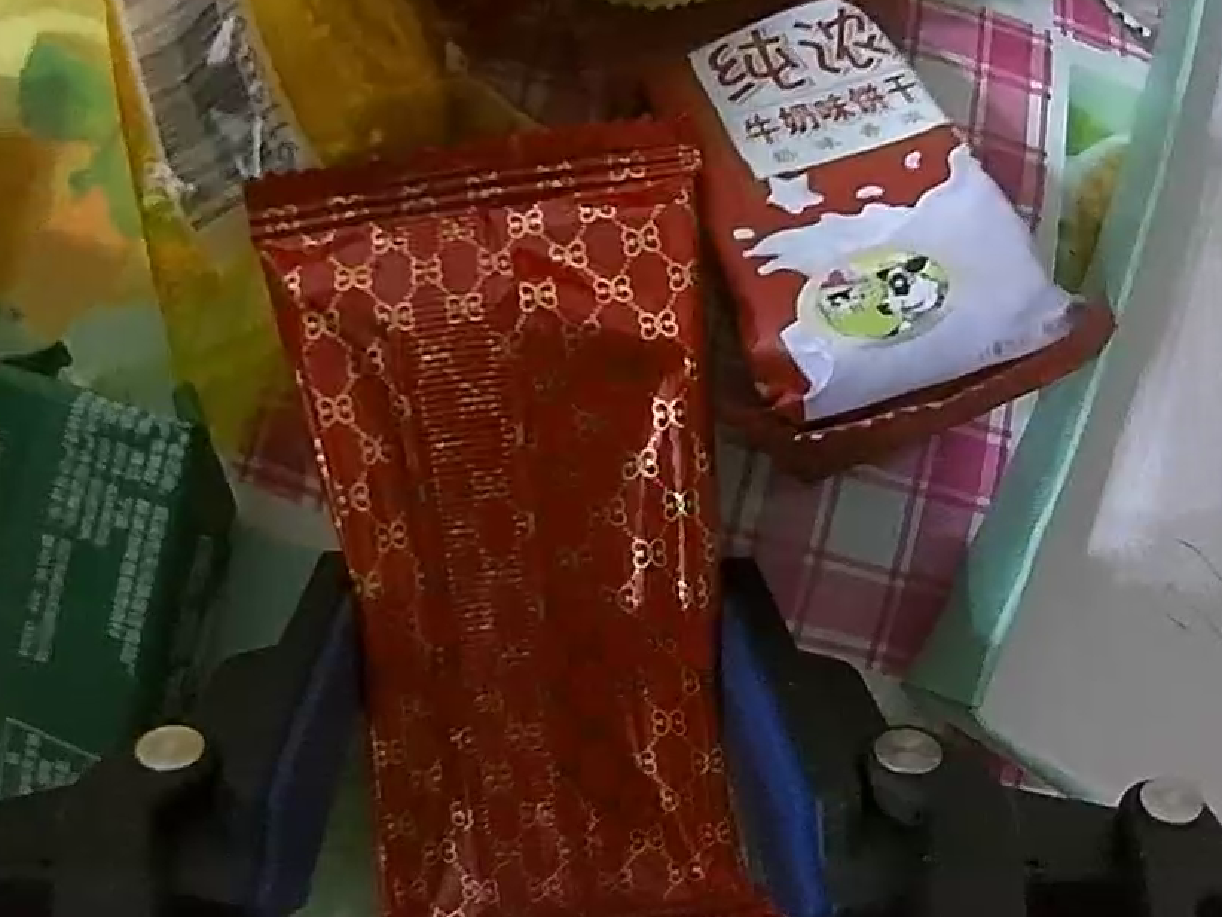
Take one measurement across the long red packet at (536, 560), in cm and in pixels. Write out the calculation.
True size ≈ 4.5 cm
Edge pixels: (357, 591), (715, 531)
Size in the image = √((715 − 357)² + (591 − 531)²) = 363 px
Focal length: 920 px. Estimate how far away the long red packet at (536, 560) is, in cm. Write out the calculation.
Distance from the camera = focal length × true size / size in the image = 920 × 4.5 / 363 = 11.4 cm
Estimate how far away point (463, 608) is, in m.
0.109
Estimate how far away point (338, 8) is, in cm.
12.3
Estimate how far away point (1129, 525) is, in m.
0.126
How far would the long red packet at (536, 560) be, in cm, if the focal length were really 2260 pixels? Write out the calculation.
Distance from the camera = focal length × true size / size in the image = 2260 × 4.5 / 363 = 28.0 cm
